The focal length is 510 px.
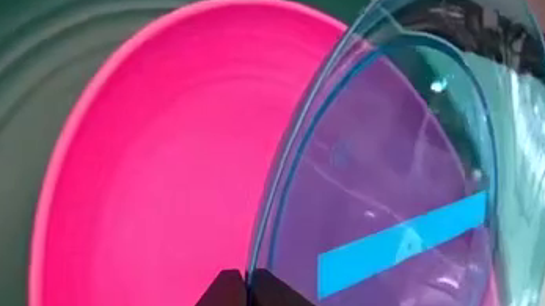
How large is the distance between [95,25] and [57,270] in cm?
9.9

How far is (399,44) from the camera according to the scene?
154 millimetres

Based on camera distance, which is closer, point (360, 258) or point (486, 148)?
point (360, 258)

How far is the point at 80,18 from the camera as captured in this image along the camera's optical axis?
18.3cm

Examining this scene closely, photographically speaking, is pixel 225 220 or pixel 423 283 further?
pixel 225 220

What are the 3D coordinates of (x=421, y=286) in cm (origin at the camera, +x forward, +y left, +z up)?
(15.5, -4.3, -4.0)

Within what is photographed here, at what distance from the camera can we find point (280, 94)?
0.21 meters

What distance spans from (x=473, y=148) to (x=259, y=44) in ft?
0.27

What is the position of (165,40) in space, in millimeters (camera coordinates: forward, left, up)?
(167, 35, 37)

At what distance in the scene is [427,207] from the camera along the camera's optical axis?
0.16 metres

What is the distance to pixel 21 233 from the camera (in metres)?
0.15

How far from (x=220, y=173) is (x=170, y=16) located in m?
0.06

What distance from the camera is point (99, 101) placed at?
0.14 meters

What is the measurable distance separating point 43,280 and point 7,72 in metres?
0.08

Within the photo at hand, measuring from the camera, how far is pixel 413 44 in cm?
15.8

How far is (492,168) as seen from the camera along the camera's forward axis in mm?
176

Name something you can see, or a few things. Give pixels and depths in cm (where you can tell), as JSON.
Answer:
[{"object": "tilted cyan plate", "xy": [412, 196], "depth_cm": 15.5}, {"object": "pink plate", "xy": [159, 196]}]

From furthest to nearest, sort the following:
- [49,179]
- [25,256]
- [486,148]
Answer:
[486,148] > [25,256] > [49,179]
